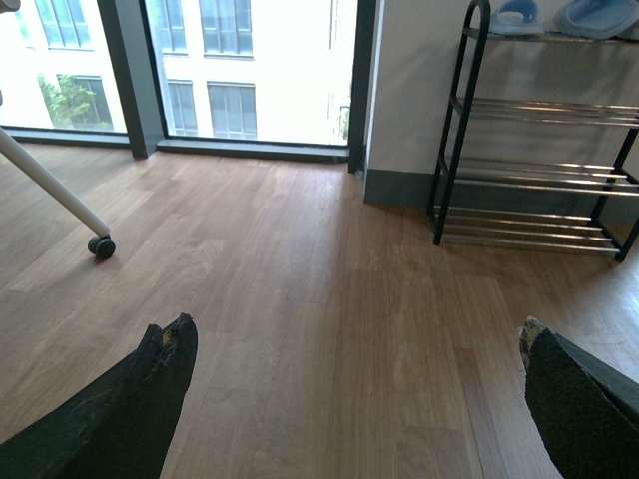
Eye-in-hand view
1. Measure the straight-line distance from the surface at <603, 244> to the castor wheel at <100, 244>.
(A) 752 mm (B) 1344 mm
(B) 1344 mm
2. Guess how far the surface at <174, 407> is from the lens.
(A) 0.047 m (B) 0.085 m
(B) 0.085 m
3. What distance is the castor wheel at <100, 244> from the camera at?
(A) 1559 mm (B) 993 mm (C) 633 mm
(B) 993 mm
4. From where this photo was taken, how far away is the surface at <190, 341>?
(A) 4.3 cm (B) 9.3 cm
(B) 9.3 cm
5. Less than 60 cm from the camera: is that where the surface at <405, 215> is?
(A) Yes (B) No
(B) No
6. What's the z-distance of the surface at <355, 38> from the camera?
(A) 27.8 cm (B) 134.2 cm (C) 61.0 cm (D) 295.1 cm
(B) 134.2 cm
